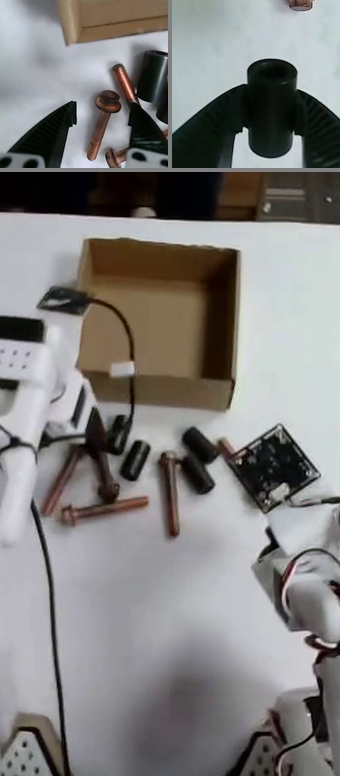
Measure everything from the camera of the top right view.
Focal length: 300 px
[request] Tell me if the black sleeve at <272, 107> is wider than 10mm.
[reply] yes
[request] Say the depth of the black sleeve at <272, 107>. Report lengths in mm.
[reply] The camera is 120mm from the black sleeve at <272, 107>.
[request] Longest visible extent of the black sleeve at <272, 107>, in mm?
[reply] Estimated 43mm.
